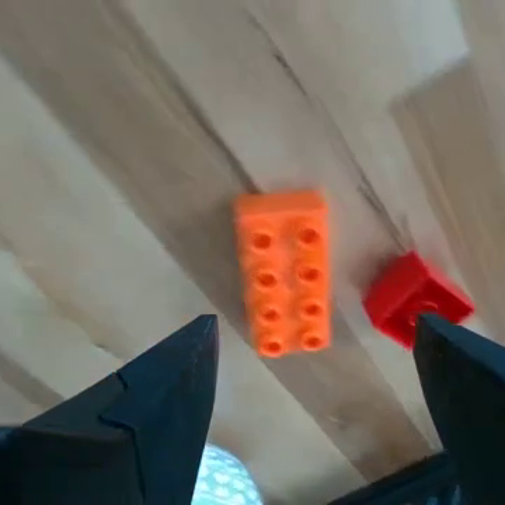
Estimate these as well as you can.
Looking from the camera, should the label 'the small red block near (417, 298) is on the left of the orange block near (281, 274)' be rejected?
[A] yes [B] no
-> A
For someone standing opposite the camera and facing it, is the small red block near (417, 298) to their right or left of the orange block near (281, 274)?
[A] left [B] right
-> A
